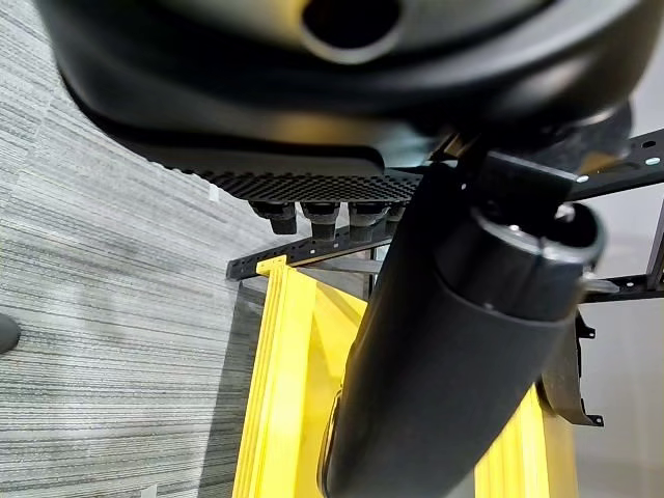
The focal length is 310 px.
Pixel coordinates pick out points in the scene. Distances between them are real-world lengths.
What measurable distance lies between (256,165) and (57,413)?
25.09 inches

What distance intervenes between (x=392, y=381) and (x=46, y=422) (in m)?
0.64

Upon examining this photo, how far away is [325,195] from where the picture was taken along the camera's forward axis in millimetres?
94

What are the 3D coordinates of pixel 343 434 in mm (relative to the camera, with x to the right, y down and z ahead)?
(-1, 47, 85)

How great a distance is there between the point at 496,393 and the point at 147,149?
8.8 centimetres

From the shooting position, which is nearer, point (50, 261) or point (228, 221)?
point (50, 261)

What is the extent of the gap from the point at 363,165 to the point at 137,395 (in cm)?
67.1

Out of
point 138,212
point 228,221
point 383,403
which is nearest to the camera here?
point 383,403

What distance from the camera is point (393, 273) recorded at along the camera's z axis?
0.220 ft

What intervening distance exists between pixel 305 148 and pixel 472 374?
0.186 ft

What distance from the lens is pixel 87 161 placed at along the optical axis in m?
0.53

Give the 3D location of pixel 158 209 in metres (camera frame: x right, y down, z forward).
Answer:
(-0.370, -0.101, 0.614)

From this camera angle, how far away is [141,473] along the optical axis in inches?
21.51

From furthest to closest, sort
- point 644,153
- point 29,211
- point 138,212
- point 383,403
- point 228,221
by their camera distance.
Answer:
point 228,221 → point 138,212 → point 29,211 → point 644,153 → point 383,403

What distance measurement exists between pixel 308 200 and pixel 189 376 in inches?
25.95

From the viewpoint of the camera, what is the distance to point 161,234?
61.2 centimetres

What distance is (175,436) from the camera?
596 mm

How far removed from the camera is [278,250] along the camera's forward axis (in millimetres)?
642

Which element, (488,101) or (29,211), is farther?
(29,211)

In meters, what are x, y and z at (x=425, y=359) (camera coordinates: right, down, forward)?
(0.017, 0.021, 0.065)

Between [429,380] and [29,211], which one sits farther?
[29,211]

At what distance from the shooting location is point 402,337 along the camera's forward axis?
67 millimetres

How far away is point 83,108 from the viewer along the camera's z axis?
0.179 feet
